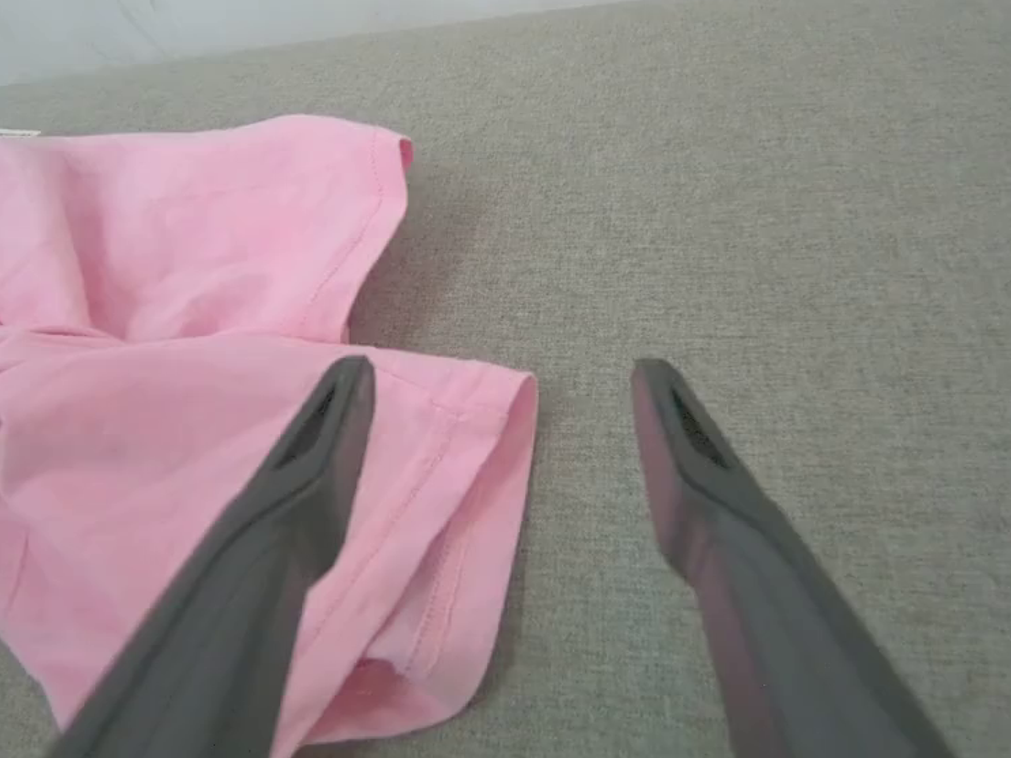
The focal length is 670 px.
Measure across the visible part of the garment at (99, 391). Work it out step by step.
Actual size ≈ 19.7 cm
Opposite edges: (32, 672), (162, 135)
Apparent size = √((162 - 32)² + (672 - 135)²) = 553 px
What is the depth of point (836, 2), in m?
0.335
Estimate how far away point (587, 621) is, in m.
0.164
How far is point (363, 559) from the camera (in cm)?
16.4
